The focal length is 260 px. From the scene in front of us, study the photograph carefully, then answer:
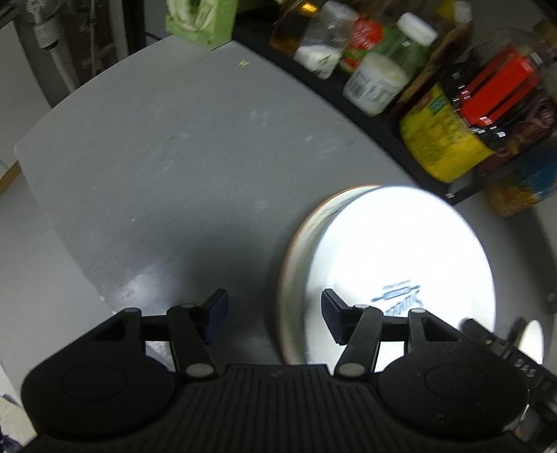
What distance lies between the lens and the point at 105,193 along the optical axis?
0.580ft

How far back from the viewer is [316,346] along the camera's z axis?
0.14 metres

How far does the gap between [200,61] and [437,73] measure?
0.27 m

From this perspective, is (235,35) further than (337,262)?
Yes

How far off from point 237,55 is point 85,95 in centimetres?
18.2

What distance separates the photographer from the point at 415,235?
192mm

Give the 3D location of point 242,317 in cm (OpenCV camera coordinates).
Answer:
(-2.5, 6.3, 18.0)

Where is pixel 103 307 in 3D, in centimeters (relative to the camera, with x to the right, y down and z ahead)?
(-12.9, 5.7, 15.5)

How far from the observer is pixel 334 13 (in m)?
0.18

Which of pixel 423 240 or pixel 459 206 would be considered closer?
pixel 423 240

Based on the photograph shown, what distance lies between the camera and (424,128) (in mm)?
215

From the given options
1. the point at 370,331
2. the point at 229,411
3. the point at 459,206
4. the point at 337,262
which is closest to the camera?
the point at 229,411

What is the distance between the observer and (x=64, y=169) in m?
0.17

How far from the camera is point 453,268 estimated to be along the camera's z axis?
7.62 inches

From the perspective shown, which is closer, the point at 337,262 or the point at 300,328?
the point at 300,328

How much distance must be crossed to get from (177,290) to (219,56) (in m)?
0.26

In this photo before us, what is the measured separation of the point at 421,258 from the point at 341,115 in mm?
175

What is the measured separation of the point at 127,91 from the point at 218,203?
165mm

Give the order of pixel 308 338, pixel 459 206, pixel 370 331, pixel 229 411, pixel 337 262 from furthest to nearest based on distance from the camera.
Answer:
1. pixel 459 206
2. pixel 337 262
3. pixel 308 338
4. pixel 370 331
5. pixel 229 411

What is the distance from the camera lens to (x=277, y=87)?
0.25 meters

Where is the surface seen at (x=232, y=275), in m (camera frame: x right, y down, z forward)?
(-0.033, 0.032, 0.187)

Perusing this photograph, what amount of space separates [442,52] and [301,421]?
0.999 ft

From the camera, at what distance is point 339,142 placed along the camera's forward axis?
0.25 m
